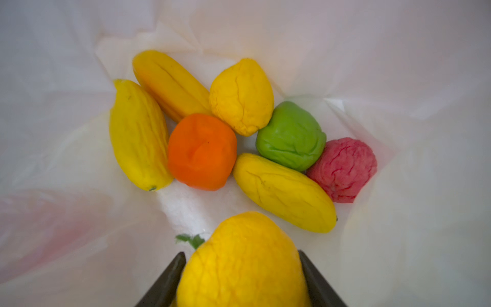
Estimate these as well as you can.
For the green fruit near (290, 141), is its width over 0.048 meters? Yes
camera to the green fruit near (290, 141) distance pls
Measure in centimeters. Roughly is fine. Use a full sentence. Measured from the camera, the green fruit near (290, 141) is 18 centimeters away.
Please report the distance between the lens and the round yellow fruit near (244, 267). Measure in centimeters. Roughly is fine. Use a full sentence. The z-distance from the camera to the round yellow fruit near (244, 267) is 7 centimeters.
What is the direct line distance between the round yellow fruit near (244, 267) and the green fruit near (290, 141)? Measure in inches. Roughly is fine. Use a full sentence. The estimated distance from the green fruit near (290, 141) to the round yellow fruit near (244, 267) is 5 inches.
